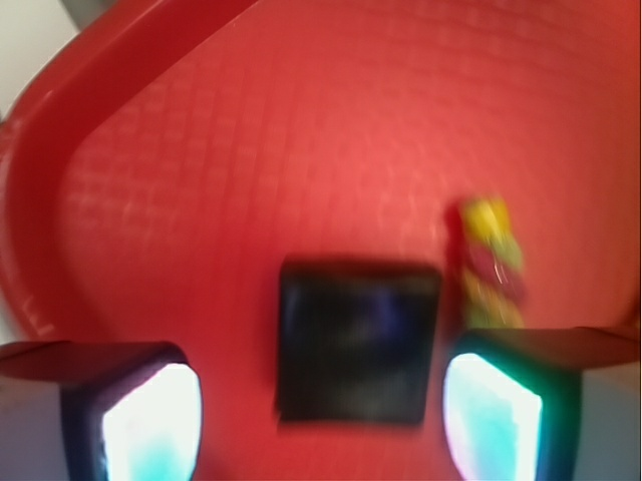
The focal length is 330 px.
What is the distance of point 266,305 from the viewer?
0.142 meters

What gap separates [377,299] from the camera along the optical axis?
0.120 m

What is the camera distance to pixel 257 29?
0.434 feet

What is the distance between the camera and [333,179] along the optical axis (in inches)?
5.45

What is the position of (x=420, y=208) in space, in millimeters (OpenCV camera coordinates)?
(49, -15, 139)

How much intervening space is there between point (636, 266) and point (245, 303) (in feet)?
0.603

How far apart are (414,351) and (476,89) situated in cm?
11.1

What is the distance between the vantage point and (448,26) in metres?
0.133

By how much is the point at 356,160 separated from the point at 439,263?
0.056 m

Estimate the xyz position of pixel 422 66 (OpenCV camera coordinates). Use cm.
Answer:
(4.9, -7.5, 13.5)

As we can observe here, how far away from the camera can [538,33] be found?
0.133 metres

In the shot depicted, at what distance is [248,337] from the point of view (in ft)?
0.469

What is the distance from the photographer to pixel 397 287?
12.1 cm
